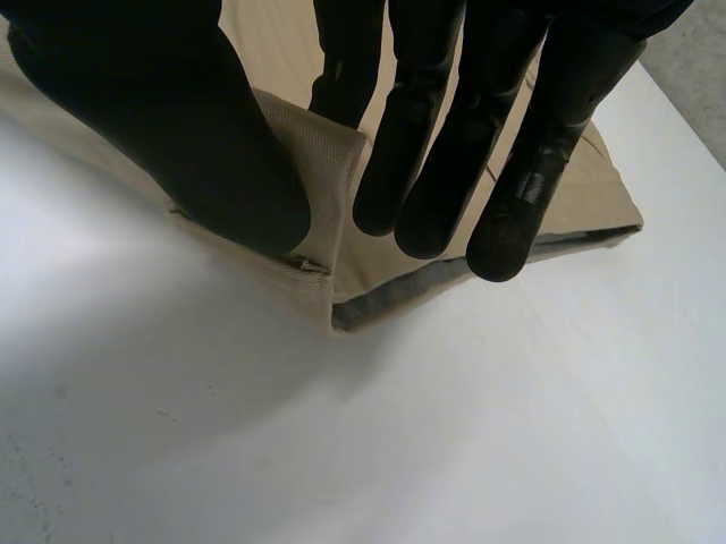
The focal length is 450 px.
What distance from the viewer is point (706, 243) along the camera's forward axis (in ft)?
1.47

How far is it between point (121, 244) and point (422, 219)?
0.369ft

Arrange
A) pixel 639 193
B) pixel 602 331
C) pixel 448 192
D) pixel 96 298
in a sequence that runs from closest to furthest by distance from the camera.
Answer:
pixel 448 192 → pixel 96 298 → pixel 602 331 → pixel 639 193

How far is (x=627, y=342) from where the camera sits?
29.5cm

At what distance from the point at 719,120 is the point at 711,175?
0.09m

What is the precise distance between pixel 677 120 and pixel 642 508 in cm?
56.6

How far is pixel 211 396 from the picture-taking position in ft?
0.51

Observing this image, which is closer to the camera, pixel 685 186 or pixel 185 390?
pixel 185 390

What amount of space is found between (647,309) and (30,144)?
380 mm

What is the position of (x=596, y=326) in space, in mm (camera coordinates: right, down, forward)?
(152, 38, 285)

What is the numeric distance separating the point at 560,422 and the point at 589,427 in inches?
0.89

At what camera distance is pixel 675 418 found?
0.28m

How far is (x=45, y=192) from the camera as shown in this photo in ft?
0.52

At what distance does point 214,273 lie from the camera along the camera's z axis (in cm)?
17.6

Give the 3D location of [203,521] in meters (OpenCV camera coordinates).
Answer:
(-0.048, 0.079, 0.137)

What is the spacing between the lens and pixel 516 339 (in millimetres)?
244

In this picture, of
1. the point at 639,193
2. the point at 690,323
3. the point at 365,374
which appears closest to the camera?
the point at 365,374

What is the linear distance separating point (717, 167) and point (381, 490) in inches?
26.45

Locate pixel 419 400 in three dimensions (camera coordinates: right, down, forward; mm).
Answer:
(26, 58, 196)

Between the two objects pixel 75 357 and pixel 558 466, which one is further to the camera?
pixel 558 466

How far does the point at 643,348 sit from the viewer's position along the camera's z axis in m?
0.30

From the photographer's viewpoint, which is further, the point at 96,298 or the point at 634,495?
the point at 634,495

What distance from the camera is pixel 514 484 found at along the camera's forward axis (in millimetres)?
201
